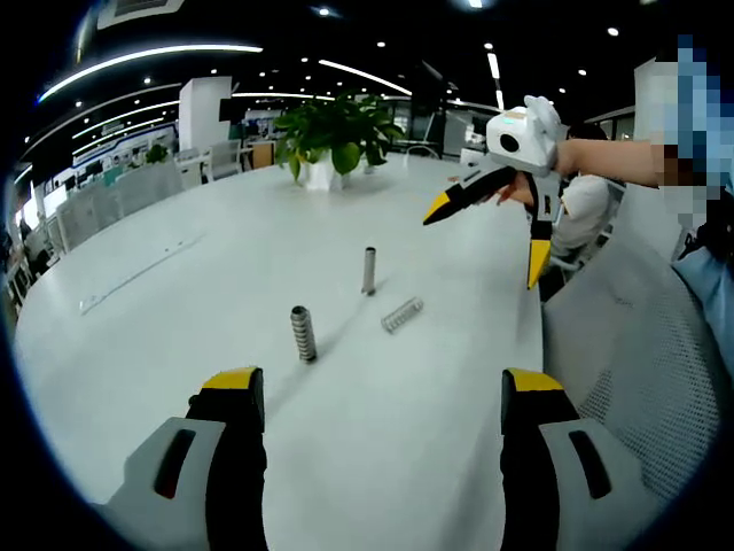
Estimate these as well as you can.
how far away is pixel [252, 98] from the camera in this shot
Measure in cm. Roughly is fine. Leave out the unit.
430
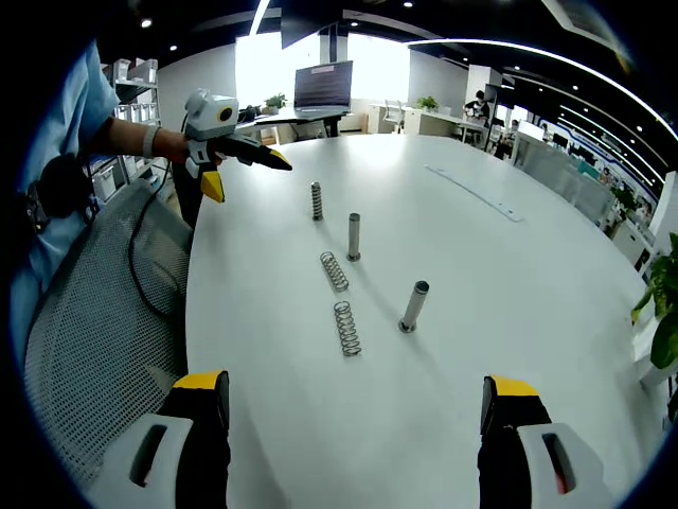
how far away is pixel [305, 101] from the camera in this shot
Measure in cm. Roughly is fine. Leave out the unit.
87
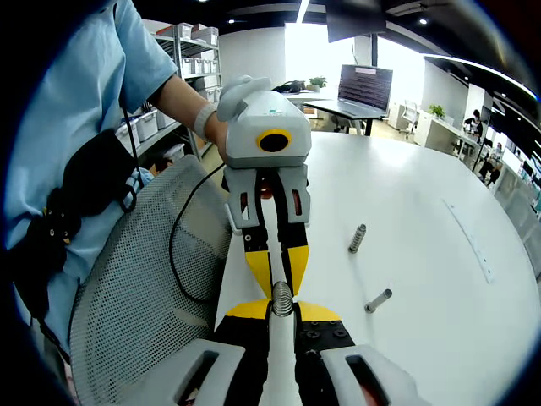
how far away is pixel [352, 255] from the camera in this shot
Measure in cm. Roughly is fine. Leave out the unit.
28
